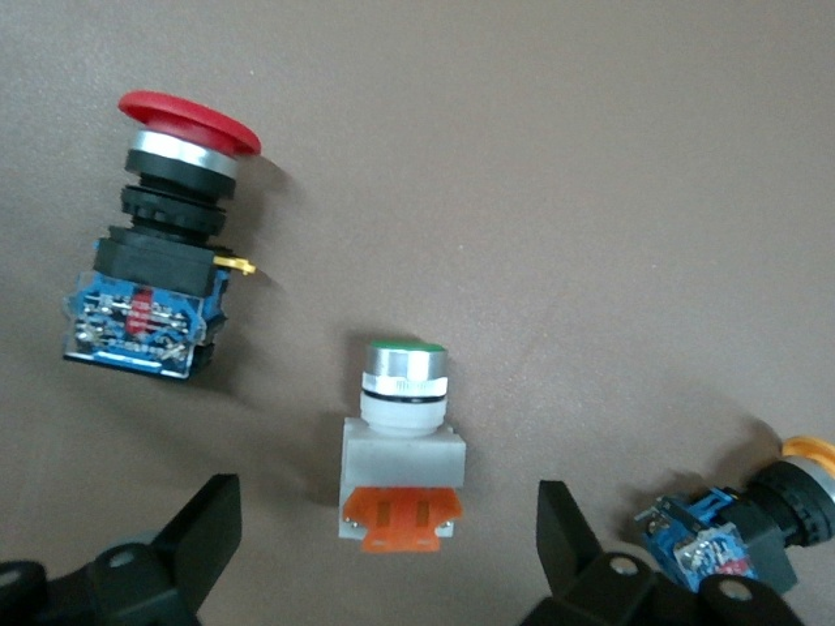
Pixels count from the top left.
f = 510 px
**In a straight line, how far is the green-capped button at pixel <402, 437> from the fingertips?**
30 mm.

